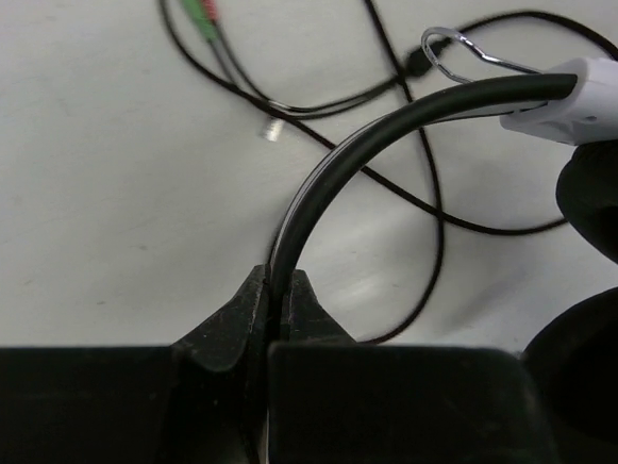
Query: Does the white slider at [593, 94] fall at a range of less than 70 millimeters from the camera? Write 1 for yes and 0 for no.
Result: 0
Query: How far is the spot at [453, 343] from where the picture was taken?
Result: 11 inches
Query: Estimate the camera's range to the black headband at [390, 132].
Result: 5 inches
